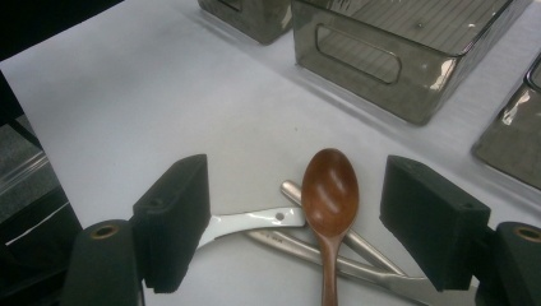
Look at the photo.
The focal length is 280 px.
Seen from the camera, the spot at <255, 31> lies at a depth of 33 cm.
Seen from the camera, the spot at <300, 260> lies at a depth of 20 cm.
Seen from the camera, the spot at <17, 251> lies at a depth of 30 cm.
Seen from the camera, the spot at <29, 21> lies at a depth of 48 cm.
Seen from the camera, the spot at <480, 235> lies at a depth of 7 cm.
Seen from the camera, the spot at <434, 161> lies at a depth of 22 cm.
